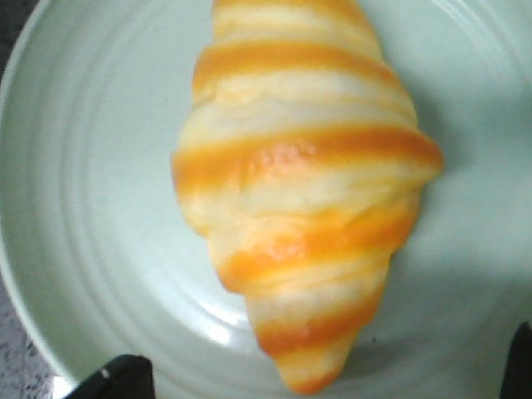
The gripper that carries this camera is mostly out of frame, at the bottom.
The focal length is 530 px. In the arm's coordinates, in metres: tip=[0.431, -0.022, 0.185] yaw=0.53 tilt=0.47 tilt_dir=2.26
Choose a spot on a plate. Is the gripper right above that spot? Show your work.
Plate: pixel (107, 274)
Where the gripper would land: (339, 364)
Gap right in the picture ~ -0.084 m
Gap up in the picture ~ 0.032 m
Picture right, in the arm's axes = (cos(yaw), sin(yaw)) = (cos(0.53), sin(0.53)) = (0.863, 0.506)
Picture up, in the arm's axes = (-sin(yaw), cos(yaw)) = (-0.506, 0.863)
Move = gap right * picture right + gap up * picture up = -0.084 * (0.863, 0.506) + 0.032 * (-0.506, 0.863) = (-0.089, -0.015) m
Target = tip + move = (0.431, -0.022) + (-0.089, -0.015) = (0.342, -0.037) m
Distance to move = sqrt((-0.089)**2 + (-0.015)**2) = 0.090 m
Lined up (within 0.02 m)? 0.090 >= 0.02, so no
